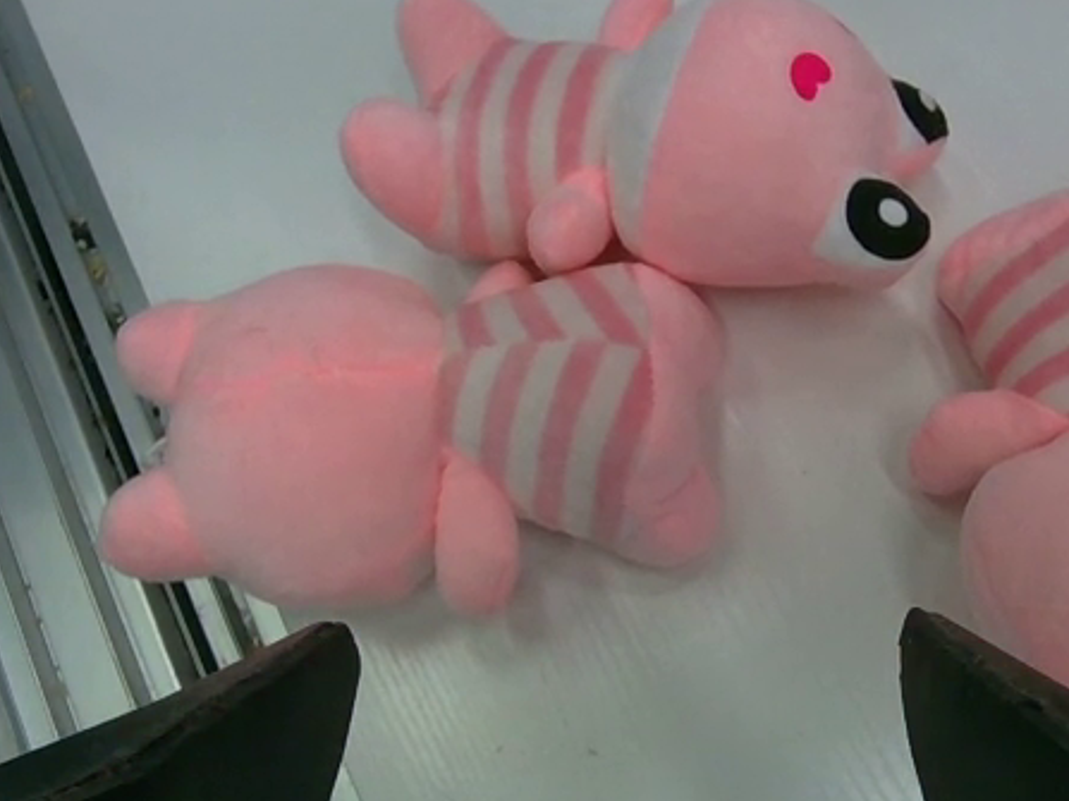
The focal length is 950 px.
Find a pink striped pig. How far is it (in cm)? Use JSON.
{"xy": [730, 139], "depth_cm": 27.9}
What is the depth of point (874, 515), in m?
0.328
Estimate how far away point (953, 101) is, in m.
0.368
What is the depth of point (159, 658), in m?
0.341
